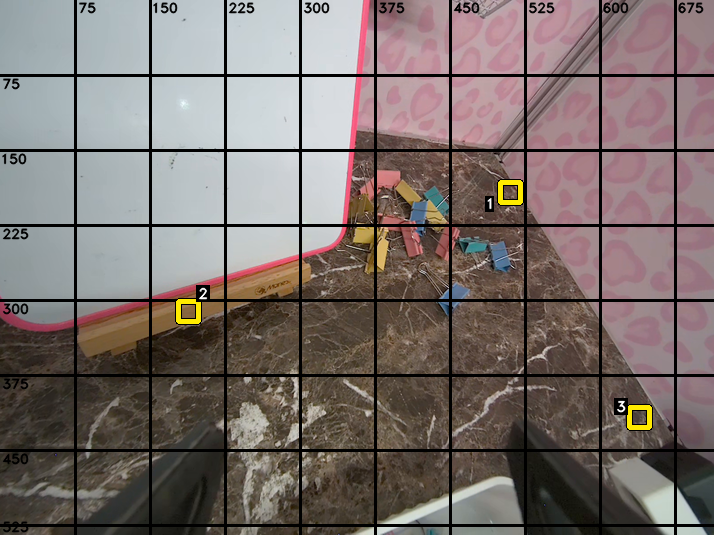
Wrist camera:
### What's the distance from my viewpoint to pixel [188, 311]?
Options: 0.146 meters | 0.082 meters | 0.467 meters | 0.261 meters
0.261 meters

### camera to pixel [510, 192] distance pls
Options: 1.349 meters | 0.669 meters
0.669 meters

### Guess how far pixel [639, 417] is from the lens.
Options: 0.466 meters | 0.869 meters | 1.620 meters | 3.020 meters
0.466 meters

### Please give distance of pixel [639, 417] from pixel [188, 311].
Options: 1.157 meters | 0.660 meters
0.660 meters

